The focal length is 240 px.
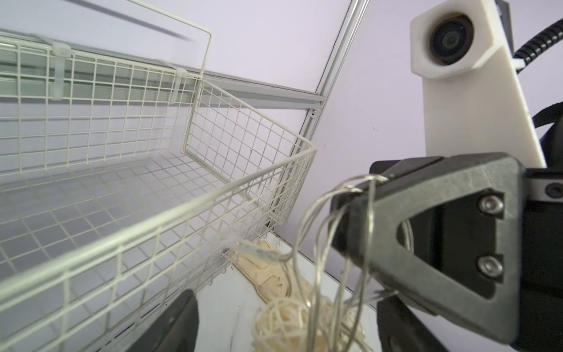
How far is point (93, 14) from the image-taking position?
17.2cm

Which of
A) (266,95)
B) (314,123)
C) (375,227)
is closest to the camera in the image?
(375,227)

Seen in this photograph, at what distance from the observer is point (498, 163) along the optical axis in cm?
9.0

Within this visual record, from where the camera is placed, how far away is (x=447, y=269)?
0.326 ft

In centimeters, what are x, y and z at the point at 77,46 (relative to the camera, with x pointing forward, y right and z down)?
(17.1, -14.1, -8.5)

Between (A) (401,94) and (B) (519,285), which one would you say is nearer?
(B) (519,285)

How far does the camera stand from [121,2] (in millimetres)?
181

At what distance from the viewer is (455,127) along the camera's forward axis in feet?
0.419

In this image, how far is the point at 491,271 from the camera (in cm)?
9.2

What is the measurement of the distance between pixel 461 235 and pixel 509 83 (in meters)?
0.071

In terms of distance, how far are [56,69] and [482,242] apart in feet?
0.782

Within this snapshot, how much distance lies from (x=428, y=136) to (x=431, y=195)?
0.252ft

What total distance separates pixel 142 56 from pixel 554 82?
2.250 ft

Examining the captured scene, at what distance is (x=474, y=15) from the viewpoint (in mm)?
103

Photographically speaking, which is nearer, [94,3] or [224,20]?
[94,3]

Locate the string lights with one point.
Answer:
(321,267)

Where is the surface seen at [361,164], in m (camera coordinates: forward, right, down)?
(0.635, 0.212, -0.031)

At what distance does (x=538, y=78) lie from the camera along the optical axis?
1.468ft
